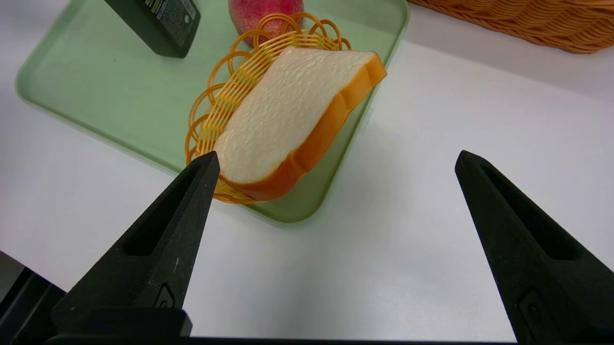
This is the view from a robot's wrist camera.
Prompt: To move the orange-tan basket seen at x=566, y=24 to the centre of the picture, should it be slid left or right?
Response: left

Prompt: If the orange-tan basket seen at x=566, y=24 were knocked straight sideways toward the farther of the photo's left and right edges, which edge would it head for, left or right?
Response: left

